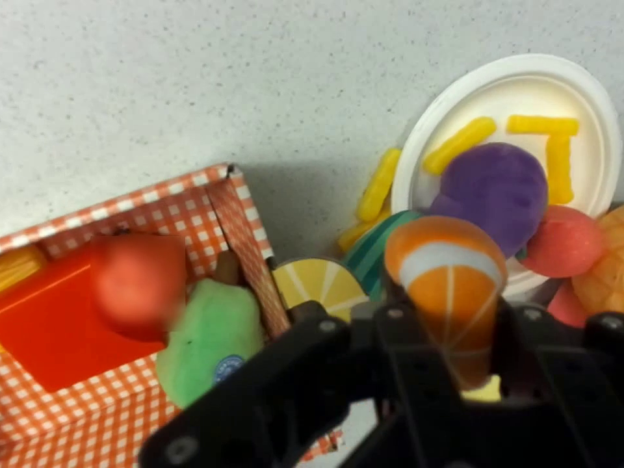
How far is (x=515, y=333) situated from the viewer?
116 mm

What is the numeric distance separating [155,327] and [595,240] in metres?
0.279

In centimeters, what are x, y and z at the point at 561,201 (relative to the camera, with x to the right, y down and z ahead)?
(18.5, -2.4, 34.5)

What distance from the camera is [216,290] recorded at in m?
0.288

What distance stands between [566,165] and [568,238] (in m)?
0.069

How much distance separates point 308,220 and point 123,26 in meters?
0.156

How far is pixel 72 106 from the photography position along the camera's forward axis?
274 millimetres

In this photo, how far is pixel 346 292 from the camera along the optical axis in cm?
22.0

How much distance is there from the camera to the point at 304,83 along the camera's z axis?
292mm

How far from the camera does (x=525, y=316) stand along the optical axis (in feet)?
0.402

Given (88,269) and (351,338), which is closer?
(351,338)

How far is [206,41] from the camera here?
0.897 feet

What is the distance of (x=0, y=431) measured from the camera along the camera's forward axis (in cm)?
33.5

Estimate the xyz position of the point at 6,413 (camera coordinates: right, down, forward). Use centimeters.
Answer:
(-20.4, 12.0, 33.1)

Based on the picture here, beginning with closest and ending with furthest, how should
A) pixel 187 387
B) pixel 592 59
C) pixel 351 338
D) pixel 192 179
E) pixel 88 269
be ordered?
1. pixel 351 338
2. pixel 192 179
3. pixel 88 269
4. pixel 187 387
5. pixel 592 59

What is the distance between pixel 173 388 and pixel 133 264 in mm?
78

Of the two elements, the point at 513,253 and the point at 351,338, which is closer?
the point at 351,338

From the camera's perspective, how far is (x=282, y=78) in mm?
288

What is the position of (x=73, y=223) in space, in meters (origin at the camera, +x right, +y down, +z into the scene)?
(-0.097, -0.004, 0.200)

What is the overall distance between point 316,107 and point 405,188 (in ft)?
0.254

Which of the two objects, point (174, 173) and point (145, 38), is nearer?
point (145, 38)

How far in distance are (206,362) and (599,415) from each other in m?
0.230

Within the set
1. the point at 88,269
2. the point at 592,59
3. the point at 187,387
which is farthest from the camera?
the point at 592,59
